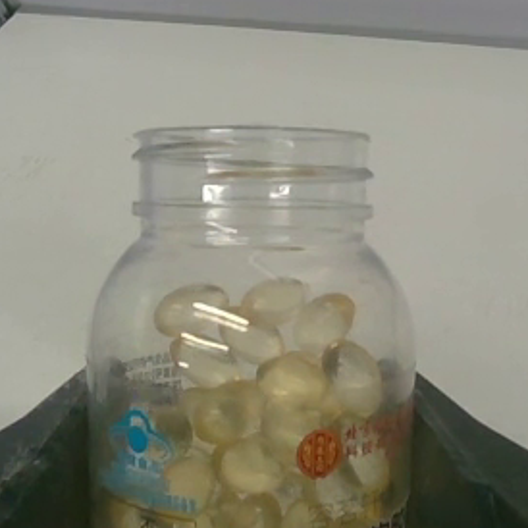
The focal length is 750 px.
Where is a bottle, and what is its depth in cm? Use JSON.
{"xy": [253, 338], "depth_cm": 9.5}
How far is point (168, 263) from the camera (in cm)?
10.2
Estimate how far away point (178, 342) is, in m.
0.097
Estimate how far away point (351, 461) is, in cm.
9.7
